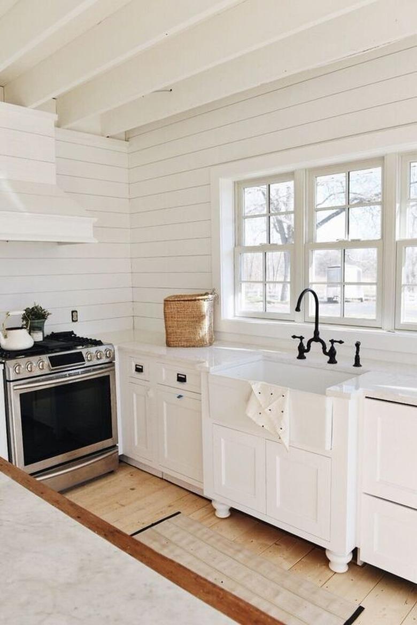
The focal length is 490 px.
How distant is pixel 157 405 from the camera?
10.8 ft

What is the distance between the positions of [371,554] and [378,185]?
1982 millimetres

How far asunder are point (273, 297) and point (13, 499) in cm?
261

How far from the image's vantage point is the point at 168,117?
3.86 meters

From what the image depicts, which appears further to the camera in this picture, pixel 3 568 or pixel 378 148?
pixel 378 148

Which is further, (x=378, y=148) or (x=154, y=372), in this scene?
(x=154, y=372)

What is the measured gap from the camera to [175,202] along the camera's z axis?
3.89 m

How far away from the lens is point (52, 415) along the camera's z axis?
10.3 feet

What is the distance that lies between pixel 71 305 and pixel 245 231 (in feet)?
4.89

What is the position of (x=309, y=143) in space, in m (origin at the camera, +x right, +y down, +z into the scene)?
(0.62, -1.04, 3.03)

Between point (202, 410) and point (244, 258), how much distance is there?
50.7 inches

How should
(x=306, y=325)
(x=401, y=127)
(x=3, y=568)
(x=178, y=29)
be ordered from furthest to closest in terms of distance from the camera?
1. (x=306, y=325)
2. (x=401, y=127)
3. (x=178, y=29)
4. (x=3, y=568)

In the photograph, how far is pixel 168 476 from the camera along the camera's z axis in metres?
3.33

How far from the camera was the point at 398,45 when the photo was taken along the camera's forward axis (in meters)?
2.61

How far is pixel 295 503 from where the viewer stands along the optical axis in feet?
8.06

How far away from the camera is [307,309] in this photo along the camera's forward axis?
10.8 feet

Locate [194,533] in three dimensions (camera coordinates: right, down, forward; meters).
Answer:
(-0.08, 1.21, 2.70)

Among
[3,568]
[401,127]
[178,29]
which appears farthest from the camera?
[401,127]

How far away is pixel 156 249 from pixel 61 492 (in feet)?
6.48

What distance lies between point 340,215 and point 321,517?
5.85ft

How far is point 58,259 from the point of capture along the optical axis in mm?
3824

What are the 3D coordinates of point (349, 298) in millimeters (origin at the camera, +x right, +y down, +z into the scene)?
(889, -89, 3102)
